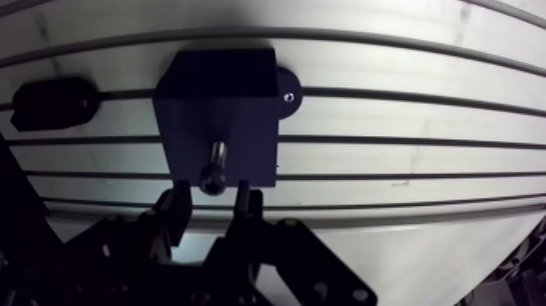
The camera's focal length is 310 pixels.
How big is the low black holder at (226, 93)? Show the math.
True size ≈ 9.8 cm
Edges: (226, 49), (230, 185)
Apparent size = √((230 - 226)² + (185 - 49)²) = 136 px
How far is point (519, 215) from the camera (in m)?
0.372
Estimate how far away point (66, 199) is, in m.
0.344
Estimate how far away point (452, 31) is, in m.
0.204
